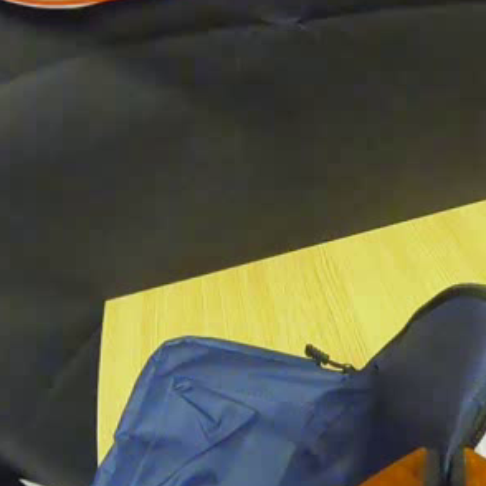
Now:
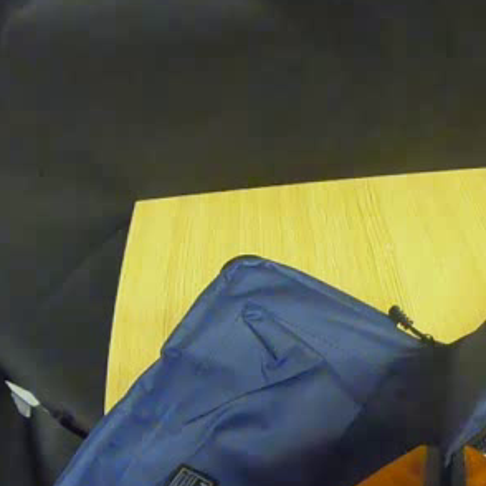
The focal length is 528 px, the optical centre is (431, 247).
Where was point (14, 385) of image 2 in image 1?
[29, 483]
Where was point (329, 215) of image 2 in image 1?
[289, 287]
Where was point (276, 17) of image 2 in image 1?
[183, 102]
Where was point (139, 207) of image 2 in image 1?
[109, 306]
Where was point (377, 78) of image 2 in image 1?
[300, 143]
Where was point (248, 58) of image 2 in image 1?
[169, 146]
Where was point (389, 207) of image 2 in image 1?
[347, 268]
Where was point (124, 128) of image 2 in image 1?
[72, 230]
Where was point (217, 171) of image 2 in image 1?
[172, 258]
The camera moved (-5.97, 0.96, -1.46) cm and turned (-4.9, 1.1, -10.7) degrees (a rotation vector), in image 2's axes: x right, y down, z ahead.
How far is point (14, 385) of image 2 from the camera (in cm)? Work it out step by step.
In image 1: (29, 483)
Lens distortion: too large to triangulate
Depth by eye ≈ 57.0 cm
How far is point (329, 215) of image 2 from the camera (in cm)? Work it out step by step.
In image 1: (289, 287)
Lens distortion: too large to triangulate
Depth by eye ≈ 62.8 cm
